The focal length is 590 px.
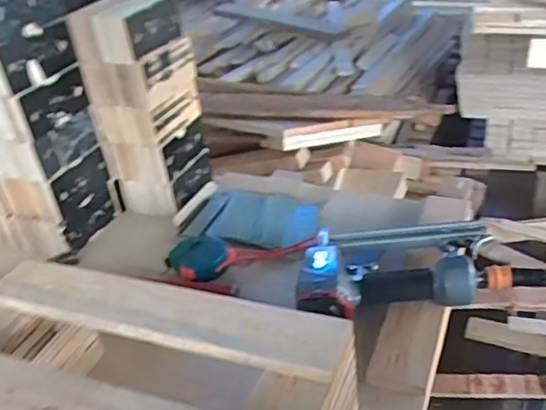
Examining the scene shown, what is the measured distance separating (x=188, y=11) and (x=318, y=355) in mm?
2619

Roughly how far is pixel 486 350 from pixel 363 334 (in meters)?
0.615

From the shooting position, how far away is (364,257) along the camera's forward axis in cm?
72.5

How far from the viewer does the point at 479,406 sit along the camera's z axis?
1180 mm

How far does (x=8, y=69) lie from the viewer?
0.713 metres

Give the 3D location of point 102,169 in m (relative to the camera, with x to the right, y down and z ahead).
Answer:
(-0.250, -0.052, 0.873)

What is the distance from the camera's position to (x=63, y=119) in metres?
0.791

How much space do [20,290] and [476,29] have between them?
1.332 m

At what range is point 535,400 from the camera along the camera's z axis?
1.112 m

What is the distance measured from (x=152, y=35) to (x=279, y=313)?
1.576 feet

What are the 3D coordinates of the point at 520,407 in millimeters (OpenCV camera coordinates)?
(486, 397, 1116)

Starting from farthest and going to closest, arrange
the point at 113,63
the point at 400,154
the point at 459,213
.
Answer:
the point at 400,154, the point at 459,213, the point at 113,63

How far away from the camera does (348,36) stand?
2387mm

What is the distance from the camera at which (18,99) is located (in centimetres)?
71.6

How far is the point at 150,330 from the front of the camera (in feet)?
1.659

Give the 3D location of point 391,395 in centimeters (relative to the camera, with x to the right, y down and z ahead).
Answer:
(11.7, 18.8, 56.6)

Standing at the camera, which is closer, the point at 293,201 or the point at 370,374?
the point at 370,374

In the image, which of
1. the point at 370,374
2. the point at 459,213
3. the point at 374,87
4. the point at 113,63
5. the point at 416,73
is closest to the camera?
the point at 370,374

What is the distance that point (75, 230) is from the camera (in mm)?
836

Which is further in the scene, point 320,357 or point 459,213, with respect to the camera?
point 459,213

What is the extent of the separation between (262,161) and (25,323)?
2.769 ft

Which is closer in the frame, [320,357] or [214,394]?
[320,357]

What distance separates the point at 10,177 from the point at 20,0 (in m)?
0.229
